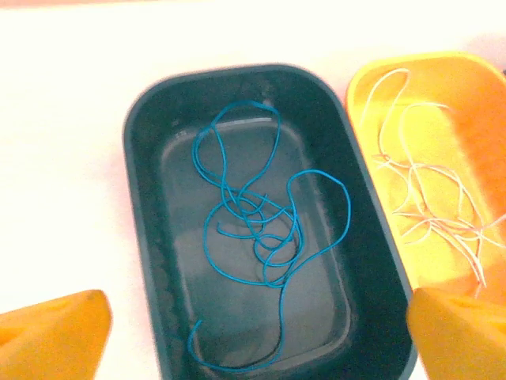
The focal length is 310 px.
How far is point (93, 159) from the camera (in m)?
0.266
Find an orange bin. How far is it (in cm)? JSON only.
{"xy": [461, 138], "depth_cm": 31.7}
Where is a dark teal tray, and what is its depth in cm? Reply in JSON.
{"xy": [346, 301], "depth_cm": 25.9}
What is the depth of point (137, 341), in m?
0.232
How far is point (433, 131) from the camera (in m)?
0.321
